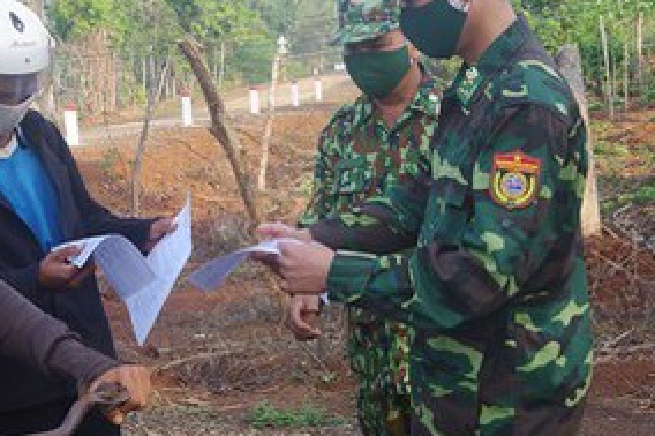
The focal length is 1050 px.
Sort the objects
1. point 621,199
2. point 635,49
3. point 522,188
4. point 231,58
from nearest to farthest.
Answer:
point 522,188, point 621,199, point 635,49, point 231,58

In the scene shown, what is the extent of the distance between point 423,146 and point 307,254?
98cm

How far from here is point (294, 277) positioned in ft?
7.83

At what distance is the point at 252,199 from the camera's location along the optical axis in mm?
6602

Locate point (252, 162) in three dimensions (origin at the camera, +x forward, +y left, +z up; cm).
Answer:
(1803, 129, 93)

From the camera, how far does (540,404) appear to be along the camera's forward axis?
2344 mm

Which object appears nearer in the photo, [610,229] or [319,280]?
[319,280]

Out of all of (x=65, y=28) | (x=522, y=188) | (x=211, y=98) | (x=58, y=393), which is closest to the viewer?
(x=522, y=188)

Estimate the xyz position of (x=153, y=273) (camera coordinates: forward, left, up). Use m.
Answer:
(2.82, 0.47, -0.15)

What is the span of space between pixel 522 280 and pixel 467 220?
0.62 feet

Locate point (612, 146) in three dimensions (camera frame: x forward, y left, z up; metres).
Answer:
(15.08, -3.97, 0.98)

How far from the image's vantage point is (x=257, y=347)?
767 cm

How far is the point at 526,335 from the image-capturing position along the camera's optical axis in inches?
91.7

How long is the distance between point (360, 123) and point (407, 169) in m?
0.49

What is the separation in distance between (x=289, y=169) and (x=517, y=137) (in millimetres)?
16490

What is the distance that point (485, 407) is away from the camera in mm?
2358

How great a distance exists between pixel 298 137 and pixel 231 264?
19.8 meters

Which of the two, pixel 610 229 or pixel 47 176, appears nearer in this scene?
pixel 47 176

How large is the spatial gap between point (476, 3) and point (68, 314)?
1.47 m

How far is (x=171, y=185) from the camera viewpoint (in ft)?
56.6

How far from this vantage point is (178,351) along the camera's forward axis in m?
8.03

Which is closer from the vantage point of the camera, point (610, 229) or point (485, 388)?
point (485, 388)

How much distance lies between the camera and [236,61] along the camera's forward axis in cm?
3377
